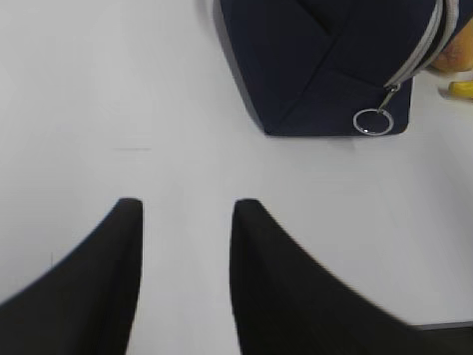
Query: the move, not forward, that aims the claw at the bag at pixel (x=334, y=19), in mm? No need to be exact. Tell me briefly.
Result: 100mm to the right and 26mm up.
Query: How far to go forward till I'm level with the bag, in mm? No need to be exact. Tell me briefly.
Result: About 246mm.
